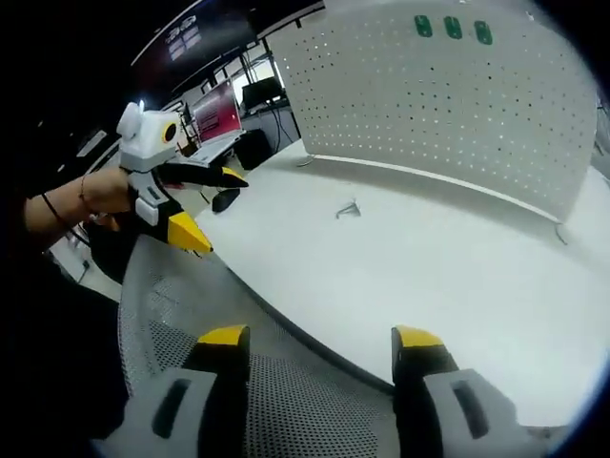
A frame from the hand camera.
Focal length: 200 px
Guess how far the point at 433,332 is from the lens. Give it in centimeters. Roughly 18.1 cm.
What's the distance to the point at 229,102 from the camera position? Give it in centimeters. Roughly 59.7 cm.
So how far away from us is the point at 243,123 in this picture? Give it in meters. Roughly 2.478 m.
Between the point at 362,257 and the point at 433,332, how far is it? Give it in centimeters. Roughly 14.5 cm.
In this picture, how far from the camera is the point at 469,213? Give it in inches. Roughly 10.9 in.
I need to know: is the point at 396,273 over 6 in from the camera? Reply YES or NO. YES.
